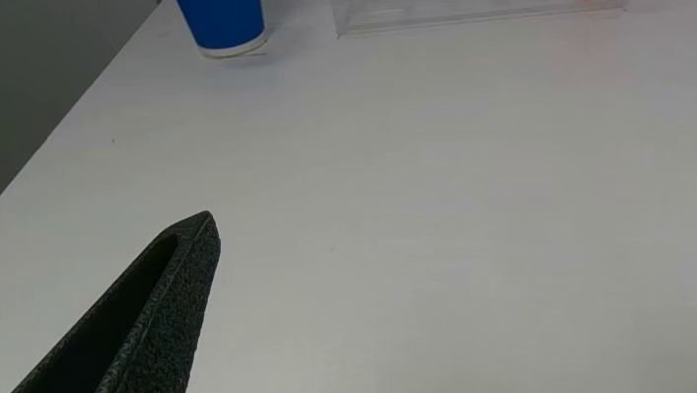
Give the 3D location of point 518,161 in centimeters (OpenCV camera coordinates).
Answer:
(10.0, -2.0, 36.8)

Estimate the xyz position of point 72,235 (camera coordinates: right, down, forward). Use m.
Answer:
(-0.157, 0.023, 0.383)

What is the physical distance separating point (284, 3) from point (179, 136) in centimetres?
24.9

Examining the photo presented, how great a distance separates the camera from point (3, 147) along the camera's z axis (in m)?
0.98

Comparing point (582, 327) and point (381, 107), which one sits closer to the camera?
point (582, 327)

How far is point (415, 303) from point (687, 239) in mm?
136

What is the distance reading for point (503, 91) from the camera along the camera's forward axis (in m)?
0.44

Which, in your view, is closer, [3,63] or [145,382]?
[145,382]

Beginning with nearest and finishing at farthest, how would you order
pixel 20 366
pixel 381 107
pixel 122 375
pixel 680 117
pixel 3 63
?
pixel 122 375 → pixel 20 366 → pixel 680 117 → pixel 381 107 → pixel 3 63

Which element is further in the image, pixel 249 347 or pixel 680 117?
pixel 680 117

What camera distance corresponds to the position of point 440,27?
54.6 centimetres

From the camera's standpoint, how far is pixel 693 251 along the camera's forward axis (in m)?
0.28

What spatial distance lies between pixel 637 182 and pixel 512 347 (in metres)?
0.14

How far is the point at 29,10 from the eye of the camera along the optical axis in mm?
822

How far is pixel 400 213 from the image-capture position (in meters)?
0.35

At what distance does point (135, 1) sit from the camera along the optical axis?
0.79 m

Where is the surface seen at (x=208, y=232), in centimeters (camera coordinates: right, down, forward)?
(-2.5, 0.7, 11.9)

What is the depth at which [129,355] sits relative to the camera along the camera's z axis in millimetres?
88

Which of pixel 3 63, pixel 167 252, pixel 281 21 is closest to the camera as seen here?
pixel 167 252

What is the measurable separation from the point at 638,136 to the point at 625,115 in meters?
0.03

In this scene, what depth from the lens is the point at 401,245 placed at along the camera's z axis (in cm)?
32.6

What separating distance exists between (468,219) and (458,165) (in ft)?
0.17

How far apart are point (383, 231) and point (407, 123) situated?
0.11 m
